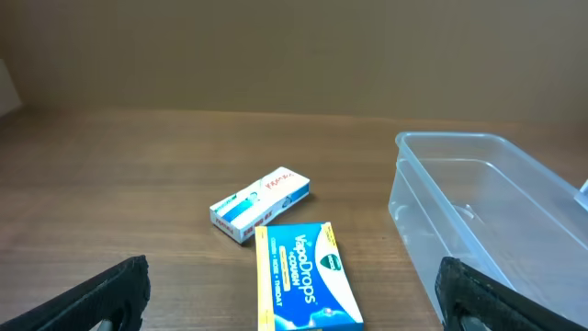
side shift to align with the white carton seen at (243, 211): left 2 in
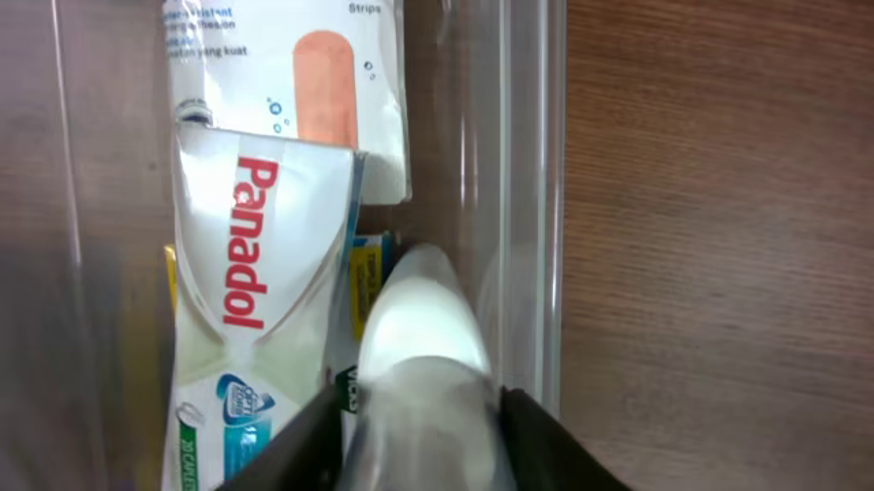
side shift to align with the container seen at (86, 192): left 6 in
